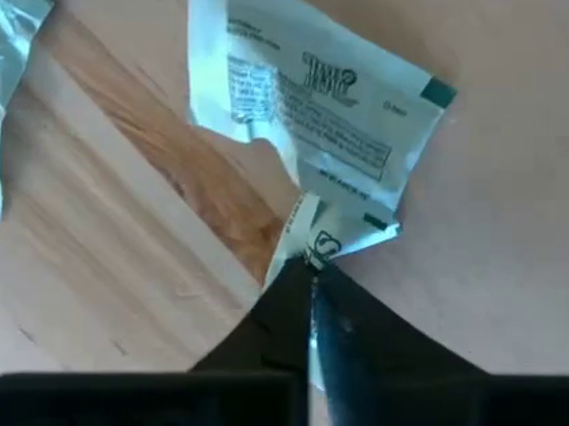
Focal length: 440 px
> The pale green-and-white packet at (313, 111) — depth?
That's 9.4 cm.
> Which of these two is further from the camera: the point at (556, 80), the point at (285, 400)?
My answer is the point at (556, 80).
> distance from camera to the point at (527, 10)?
Roughly 8.9 cm.
